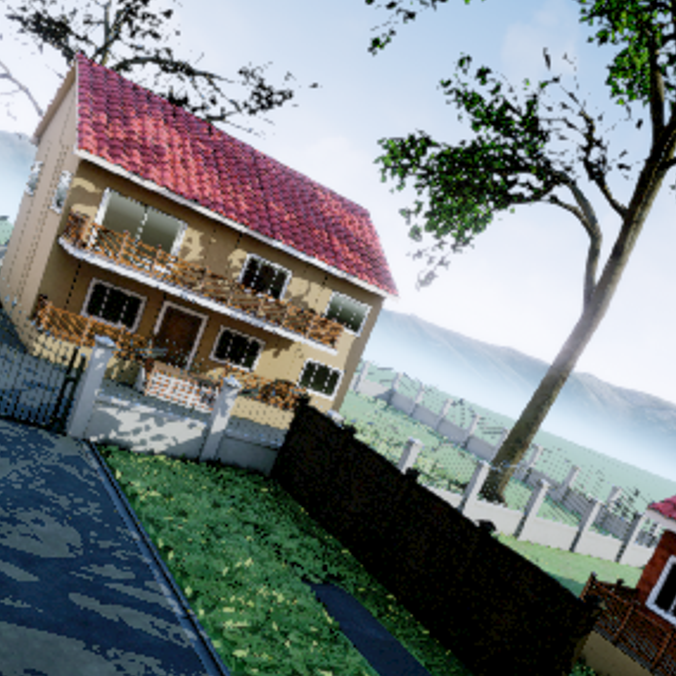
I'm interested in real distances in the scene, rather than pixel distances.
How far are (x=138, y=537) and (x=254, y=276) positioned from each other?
1794cm

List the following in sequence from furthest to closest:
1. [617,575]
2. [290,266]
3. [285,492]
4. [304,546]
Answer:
[290,266]
[617,575]
[285,492]
[304,546]

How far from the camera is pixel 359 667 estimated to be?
11.7 metres

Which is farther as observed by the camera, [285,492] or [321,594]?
[285,492]

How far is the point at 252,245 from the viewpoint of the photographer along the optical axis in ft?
101

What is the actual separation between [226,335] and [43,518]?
17955mm

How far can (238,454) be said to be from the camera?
21.1 m

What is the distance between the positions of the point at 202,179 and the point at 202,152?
77.1 inches

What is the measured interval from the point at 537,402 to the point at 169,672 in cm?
2565

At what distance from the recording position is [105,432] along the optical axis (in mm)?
19407

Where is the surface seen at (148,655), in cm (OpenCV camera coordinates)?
(-264, 442, 1017)

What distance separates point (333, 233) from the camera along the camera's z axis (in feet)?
111

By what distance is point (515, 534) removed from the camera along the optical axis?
2687 cm

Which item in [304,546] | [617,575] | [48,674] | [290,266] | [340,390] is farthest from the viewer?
[340,390]

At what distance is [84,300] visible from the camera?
93.6ft

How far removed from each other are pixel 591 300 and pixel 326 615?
23262 millimetres

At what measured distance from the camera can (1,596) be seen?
10.4m

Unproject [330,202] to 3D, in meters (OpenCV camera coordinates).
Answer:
(-0.17, -5.78, 35.99)

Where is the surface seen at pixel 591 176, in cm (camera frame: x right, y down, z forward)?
(988, -603, 3030)

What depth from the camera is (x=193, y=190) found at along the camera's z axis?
2918cm

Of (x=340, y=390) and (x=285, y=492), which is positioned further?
(x=340, y=390)

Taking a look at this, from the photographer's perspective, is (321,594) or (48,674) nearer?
(48,674)

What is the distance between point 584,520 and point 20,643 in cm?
2373
